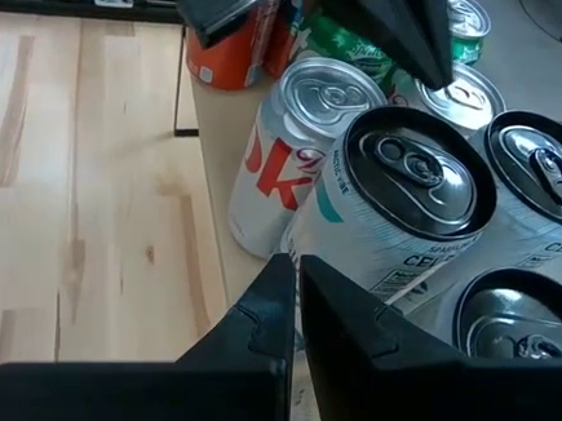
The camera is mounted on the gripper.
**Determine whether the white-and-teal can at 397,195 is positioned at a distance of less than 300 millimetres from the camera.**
yes

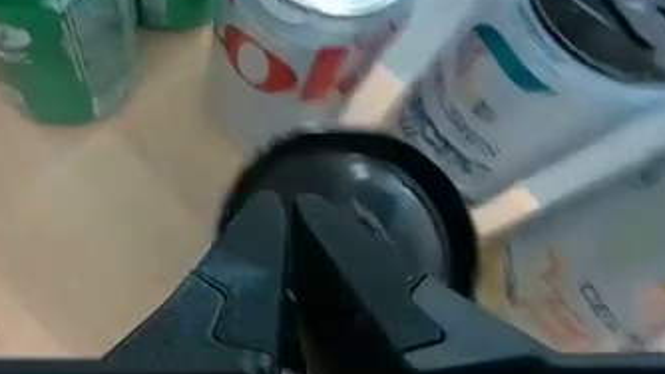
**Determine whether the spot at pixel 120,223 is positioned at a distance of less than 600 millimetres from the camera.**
yes

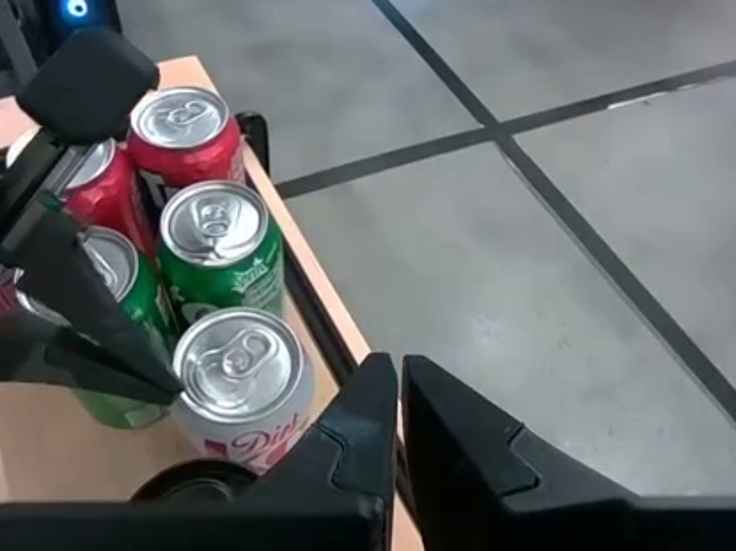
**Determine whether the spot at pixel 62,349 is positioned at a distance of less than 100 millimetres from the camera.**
no

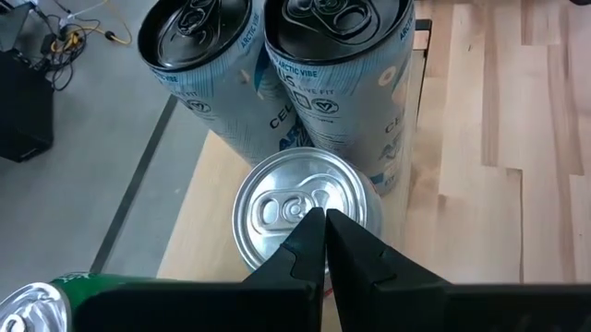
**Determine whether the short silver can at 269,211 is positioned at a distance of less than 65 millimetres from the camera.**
no

